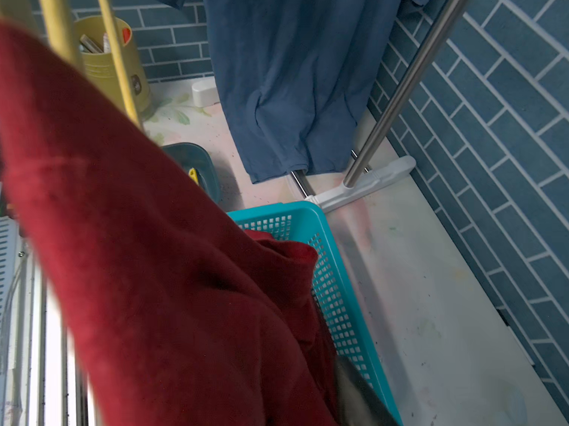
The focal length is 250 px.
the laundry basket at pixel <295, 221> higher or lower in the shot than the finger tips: Higher
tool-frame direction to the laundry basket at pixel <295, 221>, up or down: Down
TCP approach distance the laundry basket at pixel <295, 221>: 33.2 cm
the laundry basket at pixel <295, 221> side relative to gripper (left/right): Right
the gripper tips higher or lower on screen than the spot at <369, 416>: Higher
